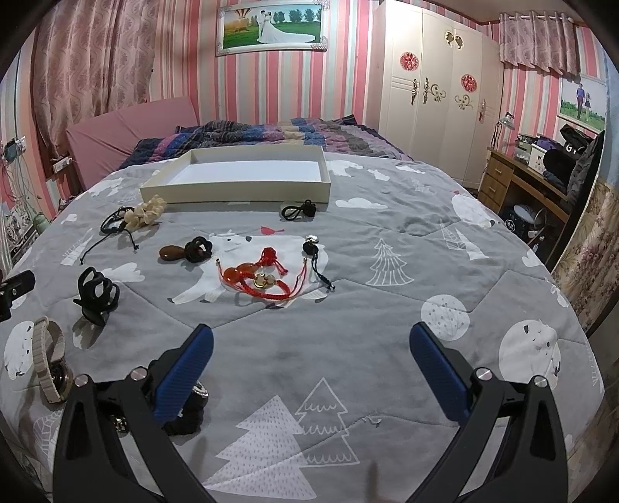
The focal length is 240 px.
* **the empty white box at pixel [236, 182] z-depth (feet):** 1.1
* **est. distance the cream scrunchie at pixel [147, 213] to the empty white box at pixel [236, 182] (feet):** 0.5
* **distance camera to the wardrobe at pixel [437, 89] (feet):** 5.9
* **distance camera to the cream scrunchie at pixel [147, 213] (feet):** 0.9
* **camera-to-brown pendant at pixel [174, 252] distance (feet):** 0.8
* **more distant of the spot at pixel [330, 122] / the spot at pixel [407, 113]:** spot at pixel [330, 122]
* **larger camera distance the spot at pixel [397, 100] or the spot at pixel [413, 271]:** spot at pixel [397, 100]
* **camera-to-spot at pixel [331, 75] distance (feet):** 7.4
